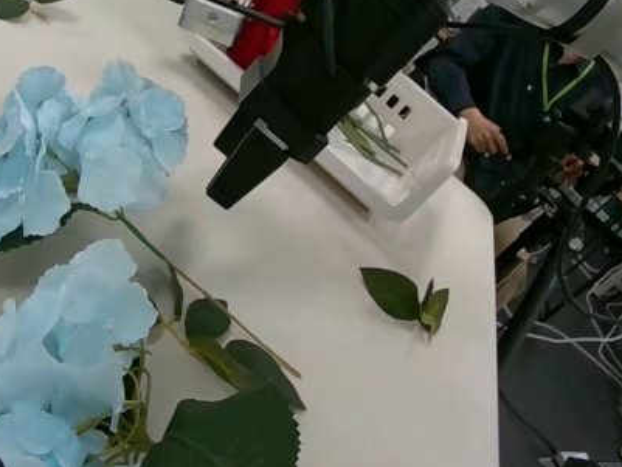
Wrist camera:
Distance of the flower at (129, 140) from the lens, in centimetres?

37.2 centimetres

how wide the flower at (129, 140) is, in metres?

0.067 metres

